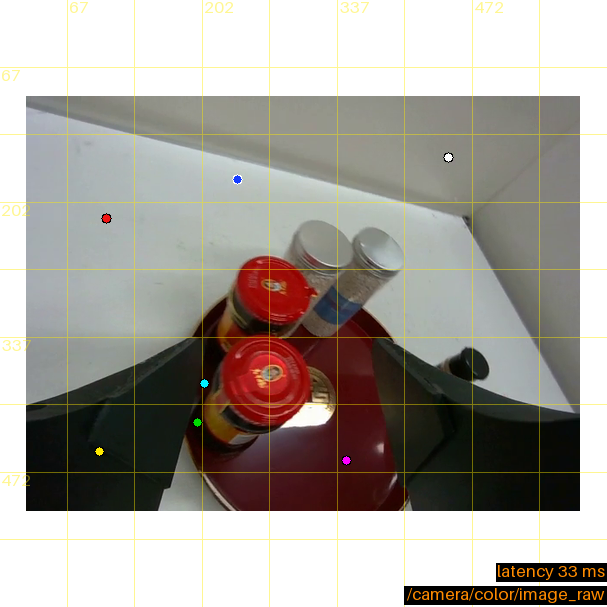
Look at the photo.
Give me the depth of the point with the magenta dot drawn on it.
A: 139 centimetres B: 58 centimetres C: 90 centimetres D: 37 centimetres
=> D
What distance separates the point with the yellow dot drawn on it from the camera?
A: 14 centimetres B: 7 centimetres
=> B
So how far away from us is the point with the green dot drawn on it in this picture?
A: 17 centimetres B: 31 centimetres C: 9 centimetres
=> B
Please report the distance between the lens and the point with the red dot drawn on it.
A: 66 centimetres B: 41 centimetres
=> B
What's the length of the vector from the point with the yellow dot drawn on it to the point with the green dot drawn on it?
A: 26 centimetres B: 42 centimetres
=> A
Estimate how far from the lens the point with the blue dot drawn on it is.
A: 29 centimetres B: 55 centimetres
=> B
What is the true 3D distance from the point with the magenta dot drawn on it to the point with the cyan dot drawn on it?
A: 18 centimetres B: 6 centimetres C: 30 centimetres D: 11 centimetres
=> A
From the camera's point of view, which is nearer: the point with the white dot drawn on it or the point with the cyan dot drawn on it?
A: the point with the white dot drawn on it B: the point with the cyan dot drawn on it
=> B
